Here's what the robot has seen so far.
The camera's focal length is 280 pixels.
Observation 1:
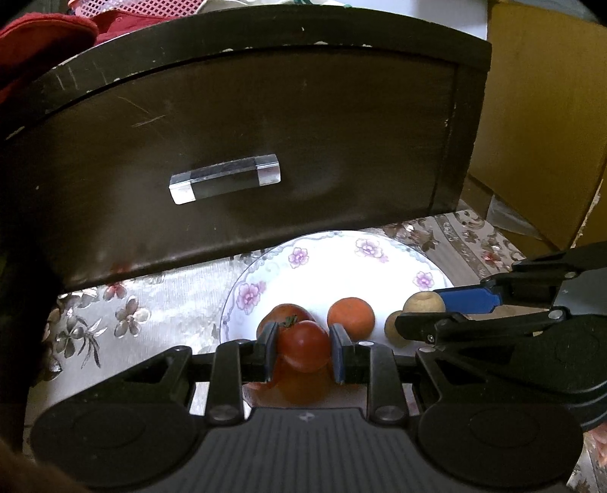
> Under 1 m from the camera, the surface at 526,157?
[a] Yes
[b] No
a
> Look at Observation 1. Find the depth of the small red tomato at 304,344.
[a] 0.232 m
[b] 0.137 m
b
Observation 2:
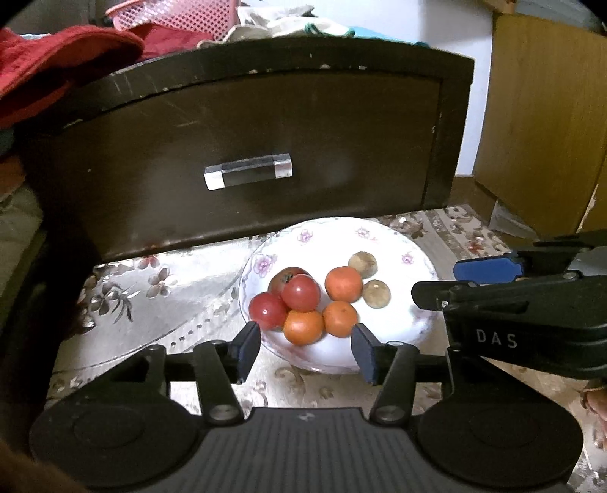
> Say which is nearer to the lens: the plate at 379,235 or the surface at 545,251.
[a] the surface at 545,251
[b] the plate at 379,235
a
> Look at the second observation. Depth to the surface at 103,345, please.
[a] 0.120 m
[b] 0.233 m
b
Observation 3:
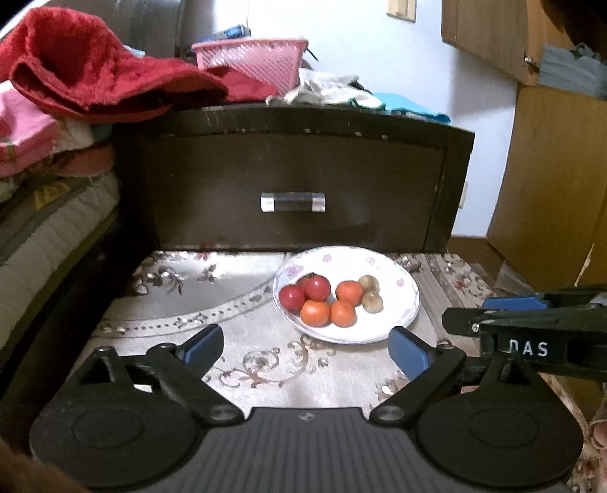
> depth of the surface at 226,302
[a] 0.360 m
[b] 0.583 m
a
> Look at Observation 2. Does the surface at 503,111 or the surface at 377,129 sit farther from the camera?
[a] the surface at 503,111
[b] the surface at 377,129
a
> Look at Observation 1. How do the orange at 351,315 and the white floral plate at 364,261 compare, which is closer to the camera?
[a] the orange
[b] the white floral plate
a
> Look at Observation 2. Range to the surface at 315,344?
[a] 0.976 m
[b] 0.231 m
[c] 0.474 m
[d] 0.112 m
b
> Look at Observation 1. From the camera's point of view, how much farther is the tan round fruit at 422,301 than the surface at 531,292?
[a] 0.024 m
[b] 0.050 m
b
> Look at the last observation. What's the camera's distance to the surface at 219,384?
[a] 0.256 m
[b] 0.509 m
a
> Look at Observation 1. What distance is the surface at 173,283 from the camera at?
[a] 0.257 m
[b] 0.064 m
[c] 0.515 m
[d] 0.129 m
a
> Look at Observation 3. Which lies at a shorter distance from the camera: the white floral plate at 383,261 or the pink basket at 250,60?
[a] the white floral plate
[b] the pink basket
a
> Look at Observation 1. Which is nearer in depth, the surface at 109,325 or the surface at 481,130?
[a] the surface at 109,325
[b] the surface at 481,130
a
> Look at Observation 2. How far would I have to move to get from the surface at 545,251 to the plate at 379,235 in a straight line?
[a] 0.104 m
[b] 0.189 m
b
